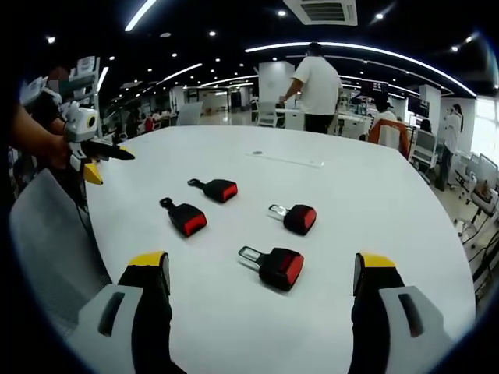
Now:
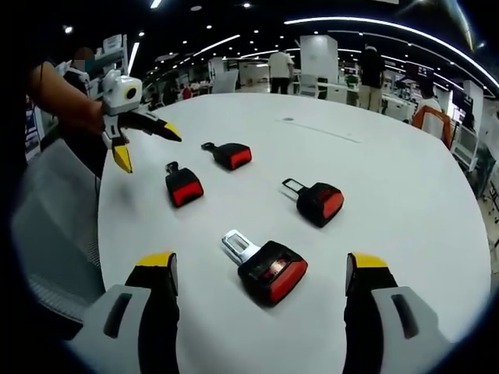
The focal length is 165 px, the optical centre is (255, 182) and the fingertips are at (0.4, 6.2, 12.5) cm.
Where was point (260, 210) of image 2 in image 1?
[256, 230]
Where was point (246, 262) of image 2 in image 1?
[264, 263]
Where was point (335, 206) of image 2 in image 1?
[311, 220]
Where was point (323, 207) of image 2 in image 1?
[304, 220]
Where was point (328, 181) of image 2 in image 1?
[303, 203]
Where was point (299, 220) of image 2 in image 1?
[287, 232]
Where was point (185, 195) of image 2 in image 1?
[193, 227]
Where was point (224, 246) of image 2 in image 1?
[241, 259]
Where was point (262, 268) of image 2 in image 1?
[277, 265]
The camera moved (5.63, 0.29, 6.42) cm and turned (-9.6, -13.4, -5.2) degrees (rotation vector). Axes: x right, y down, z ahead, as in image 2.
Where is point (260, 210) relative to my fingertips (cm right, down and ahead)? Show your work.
Same point in image 1: (256, 230)
Lens distortion: small
With the camera's turn undone = (256, 230) rotated by (9.6, 13.4, 5.2) degrees = (292, 204)
Shift in x = 292 - 260 = 32 px
Pixels from centre = 292 - 255 = 37 px
Depth = (focal length * move right - pixels from centre * move ahead) / shift = (165 * 5.63 - 37 * 6.42) / 32 = (928.95 - 237.54) / 32 = 691.41 / 32 = 21.6 cm
Right of the camera = (x - centre x) * depth / focal length = (260 - 255) * 21.6 / 165 = 0.7 cm
Down from the camera = (y - centre y) * depth / focal length = (210 - 182) * 21.6 / 165 = 3.7 cm
Offset = (right, down, depth) - fingertips = (0.7, 3.7, 21.6) - (0.4, 6.2, 12.5) = (0.3, -2.5, 9.1) cm
Would the fingertips close on that exact spot? no
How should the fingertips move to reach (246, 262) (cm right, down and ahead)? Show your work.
Same point in image 1: (264, 263)
Lens distortion: small
With the camera's turn undone = (264, 263) rotated by (9.6, 13.4, 5.2) degrees = (296, 235)
Shift in x = 296 - 246 = 50 px
Pixels from centre = 296 - 255 = 41 px
Depth = (focal length * move right - pixels from centre * move ahead) / shift = (165 * 5.63 - 41 * 6.42) / 50 = (928.95 - 263.22) / 50 = 665.73 / 50 = 13.3 cm
Right of the camera: about -0.7 cm
Down from the camera: about 7.1 cm
Offset = (right, down, depth) - fingertips = (-0.7, 7.1, 13.3) - (0.4, 6.2, 12.5) = (-1.1, 0.9, 0.8) cm
Would the fingertips close on that exact spot? maybe
